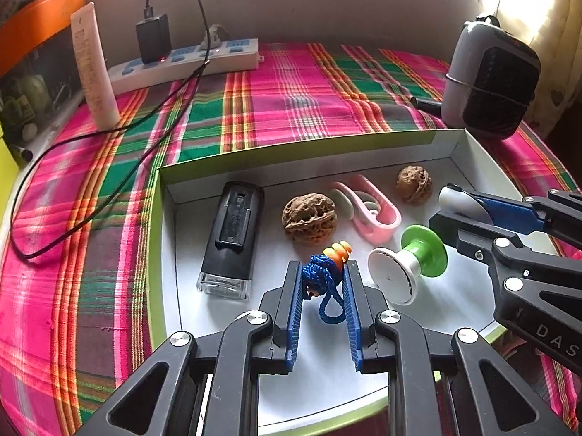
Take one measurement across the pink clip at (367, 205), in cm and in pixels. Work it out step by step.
Real size: about 2.3 cm
Opposite edges: (353, 215), (384, 195)
Size in pixels = sqrt((384 - 353)^2 + (215 - 195)^2) = 37 px
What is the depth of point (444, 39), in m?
0.47
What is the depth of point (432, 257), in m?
0.12
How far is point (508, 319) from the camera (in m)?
0.07
